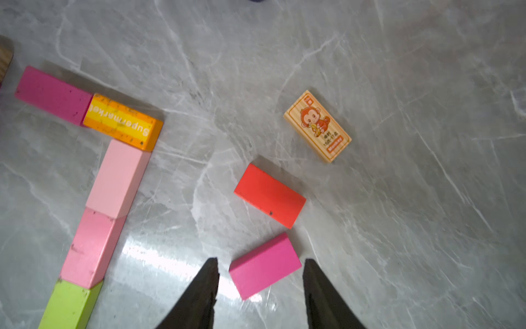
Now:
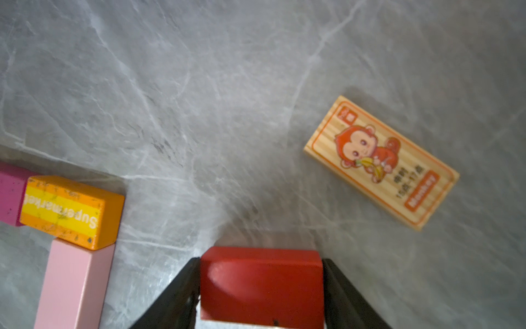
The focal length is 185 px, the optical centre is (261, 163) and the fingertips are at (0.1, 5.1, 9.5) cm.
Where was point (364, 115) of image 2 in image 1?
[316, 102]
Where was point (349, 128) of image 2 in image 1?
[308, 107]
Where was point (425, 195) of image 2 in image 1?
[335, 146]
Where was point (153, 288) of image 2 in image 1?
[176, 184]
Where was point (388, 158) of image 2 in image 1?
[323, 126]
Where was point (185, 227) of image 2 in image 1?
[204, 149]
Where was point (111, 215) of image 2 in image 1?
[155, 132]
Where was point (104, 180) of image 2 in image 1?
[147, 109]
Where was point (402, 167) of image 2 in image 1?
[328, 131]
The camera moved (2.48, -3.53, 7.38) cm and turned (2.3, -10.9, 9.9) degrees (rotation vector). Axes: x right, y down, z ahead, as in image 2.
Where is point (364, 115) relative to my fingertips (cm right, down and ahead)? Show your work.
Match in image 1: (316, 102)
Lens distortion: small, but non-square pixels can throw off triangulation
Estimated depth ≈ 8.5 cm
Right of the camera = (x − centre x) × depth ÷ focal length = (364 − 261) × 8.5 ÷ 185 = 4.7 cm
Down from the camera = (y − centre y) × depth ÷ focal length = (115 − 163) × 8.5 ÷ 185 = -2.2 cm
From the fingertips = (right, down, depth) − fingertips = (4.7, -2.2, 8.5) − (0.1, 5.1, 9.5) = (4.6, -7.3, -1.0) cm
Between the fingers? no
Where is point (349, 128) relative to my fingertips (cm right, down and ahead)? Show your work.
Match in image 1: (308, 107)
Lens distortion: small, but non-square pixels can throw off triangulation
Estimated depth ≈ 8.6 cm
Right of the camera = (x − centre x) × depth ÷ focal length = (349 − 261) × 8.6 ÷ 185 = 4.1 cm
Down from the camera = (y − centre y) × depth ÷ focal length = (128 − 163) × 8.6 ÷ 185 = -1.6 cm
From the fingertips = (right, down, depth) − fingertips = (4.1, -1.6, 8.6) − (0.1, 5.1, 9.5) = (4.0, -6.7, -0.9) cm
Between the fingers? no
